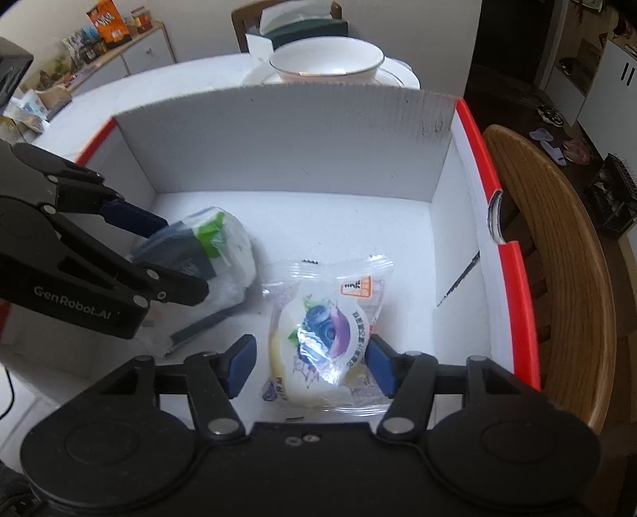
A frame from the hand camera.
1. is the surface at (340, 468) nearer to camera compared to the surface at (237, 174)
Yes
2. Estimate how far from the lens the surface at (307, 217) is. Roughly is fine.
About 0.24 meters
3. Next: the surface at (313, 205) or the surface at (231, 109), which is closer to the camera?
The surface at (231, 109)
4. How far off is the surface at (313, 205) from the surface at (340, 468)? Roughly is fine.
About 0.22 meters
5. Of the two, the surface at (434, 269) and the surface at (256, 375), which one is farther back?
The surface at (434, 269)
